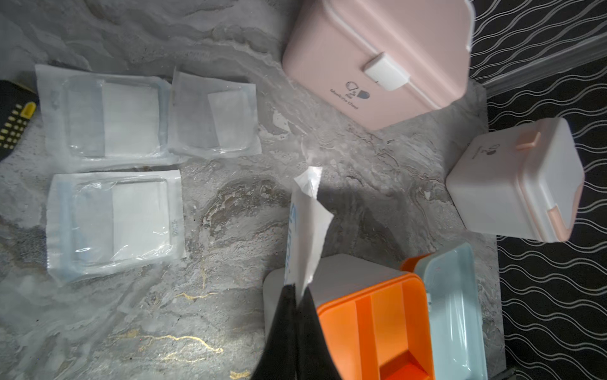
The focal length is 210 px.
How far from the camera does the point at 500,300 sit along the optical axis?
21.81 inches

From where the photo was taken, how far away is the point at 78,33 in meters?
0.224

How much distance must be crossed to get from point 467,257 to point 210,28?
0.499 m

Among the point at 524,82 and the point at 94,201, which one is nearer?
the point at 94,201

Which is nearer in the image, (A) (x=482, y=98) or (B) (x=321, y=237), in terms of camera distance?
(B) (x=321, y=237)

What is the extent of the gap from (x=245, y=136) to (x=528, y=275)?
0.774m

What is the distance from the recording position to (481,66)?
58.3 cm

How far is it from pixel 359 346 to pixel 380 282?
0.071m

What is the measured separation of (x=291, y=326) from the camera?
0.069 metres

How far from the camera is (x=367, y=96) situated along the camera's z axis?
308mm

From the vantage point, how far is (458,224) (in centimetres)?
50.1

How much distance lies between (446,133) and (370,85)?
0.349 metres

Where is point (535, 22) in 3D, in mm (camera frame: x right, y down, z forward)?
(506, -314, 451)

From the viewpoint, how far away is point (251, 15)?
0.314 meters

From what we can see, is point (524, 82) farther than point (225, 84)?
Yes

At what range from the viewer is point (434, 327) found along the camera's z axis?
0.952 feet

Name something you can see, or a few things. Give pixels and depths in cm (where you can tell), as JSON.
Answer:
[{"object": "bare marble table", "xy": [229, 65], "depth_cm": 29.5}, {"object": "gauze packet", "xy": [308, 227]}]

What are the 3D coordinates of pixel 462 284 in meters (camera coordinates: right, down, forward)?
(0.266, 0.158, 0.343)
